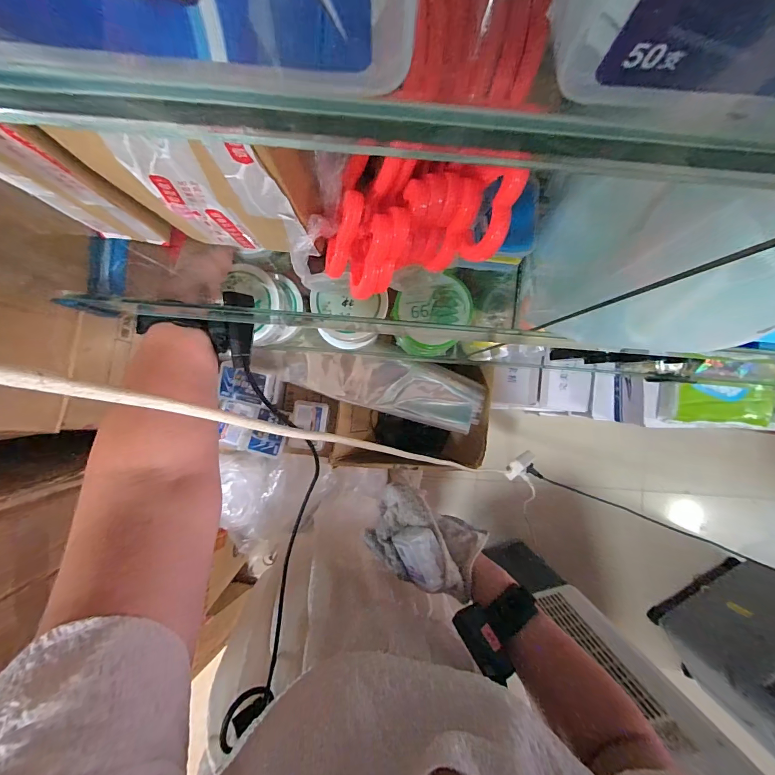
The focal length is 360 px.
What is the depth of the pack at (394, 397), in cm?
67.6
